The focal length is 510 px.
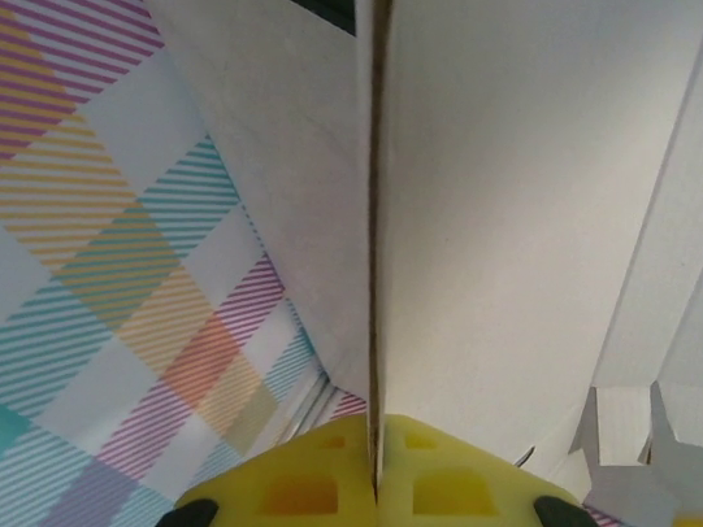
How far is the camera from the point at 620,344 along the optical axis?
196mm

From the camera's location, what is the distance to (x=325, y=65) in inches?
12.20

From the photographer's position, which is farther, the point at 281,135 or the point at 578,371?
the point at 281,135

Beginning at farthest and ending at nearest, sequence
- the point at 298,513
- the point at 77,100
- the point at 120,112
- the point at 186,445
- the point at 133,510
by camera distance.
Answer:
the point at 186,445, the point at 133,510, the point at 120,112, the point at 77,100, the point at 298,513

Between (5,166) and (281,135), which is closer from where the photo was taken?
(5,166)

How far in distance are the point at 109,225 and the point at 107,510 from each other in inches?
11.98

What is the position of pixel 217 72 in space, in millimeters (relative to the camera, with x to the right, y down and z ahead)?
(-97, -139, 369)

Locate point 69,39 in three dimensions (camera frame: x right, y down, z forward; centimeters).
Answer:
(-18.5, -14.7, 33.4)

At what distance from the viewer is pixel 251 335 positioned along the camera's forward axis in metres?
0.634

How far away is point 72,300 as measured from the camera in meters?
0.404

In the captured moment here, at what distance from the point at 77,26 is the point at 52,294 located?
19.2 cm

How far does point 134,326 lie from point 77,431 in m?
0.101

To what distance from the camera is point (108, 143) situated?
38.3cm

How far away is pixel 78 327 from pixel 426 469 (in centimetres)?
41.7

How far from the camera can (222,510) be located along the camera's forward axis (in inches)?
2.46

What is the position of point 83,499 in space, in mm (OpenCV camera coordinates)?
(-251, 221, 487)

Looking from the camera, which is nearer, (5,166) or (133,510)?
(5,166)

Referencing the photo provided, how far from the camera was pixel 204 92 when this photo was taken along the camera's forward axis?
398 mm

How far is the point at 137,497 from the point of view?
55.4 cm

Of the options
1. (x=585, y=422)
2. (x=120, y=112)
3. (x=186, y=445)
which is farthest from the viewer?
(x=186, y=445)

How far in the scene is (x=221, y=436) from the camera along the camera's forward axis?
0.655m

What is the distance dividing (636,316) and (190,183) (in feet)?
1.268

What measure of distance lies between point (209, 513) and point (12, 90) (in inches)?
13.69
